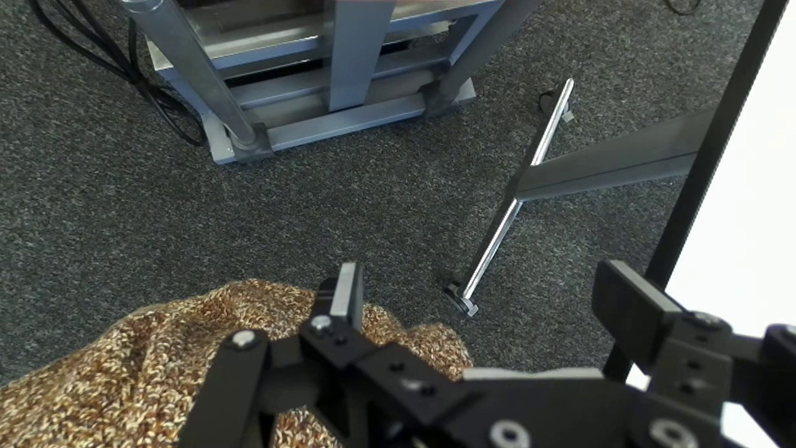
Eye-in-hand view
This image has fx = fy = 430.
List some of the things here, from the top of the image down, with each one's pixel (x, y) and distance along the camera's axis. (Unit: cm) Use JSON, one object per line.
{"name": "grey metal table leg", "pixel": [163, 22], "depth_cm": 36.2}
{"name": "grey metal table leg", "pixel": [359, 28], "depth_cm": 60.1}
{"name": "grey metal table leg", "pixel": [464, 30], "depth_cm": 86.7}
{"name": "black cable", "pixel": [117, 59], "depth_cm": 69.5}
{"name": "grey metal frame", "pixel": [359, 88], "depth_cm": 84.7}
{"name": "grey metal table leg", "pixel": [439, 95], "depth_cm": 91.9}
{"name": "grey metal table leg", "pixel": [670, 147], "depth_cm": 51.4}
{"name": "grey metal frame", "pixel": [668, 148], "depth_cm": 51.6}
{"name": "grey metal table leg", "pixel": [461, 294], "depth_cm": 95.0}
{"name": "brown knitted fabric", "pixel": [136, 385], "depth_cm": 25.5}

